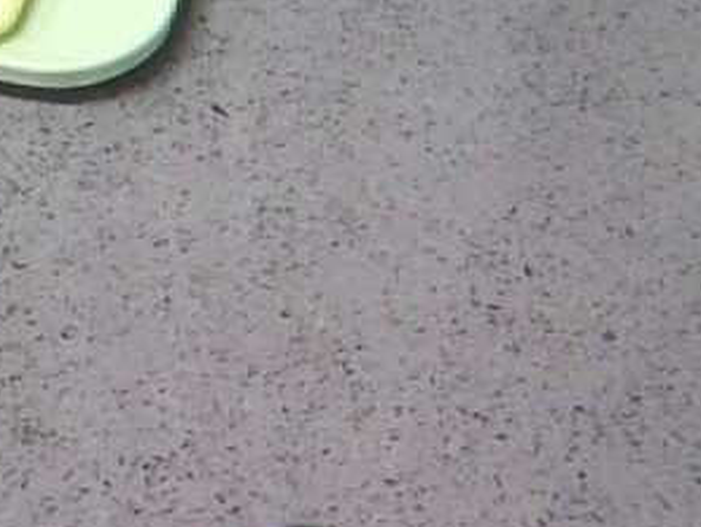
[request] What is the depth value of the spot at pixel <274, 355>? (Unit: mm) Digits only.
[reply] 280
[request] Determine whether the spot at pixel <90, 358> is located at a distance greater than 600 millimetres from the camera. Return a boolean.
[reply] false
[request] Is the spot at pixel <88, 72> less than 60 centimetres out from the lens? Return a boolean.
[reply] true
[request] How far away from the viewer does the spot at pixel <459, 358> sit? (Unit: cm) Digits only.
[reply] 28.6
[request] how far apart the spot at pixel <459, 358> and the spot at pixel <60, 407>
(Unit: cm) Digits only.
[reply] 9.7
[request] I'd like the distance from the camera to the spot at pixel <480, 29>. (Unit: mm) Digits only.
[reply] 362
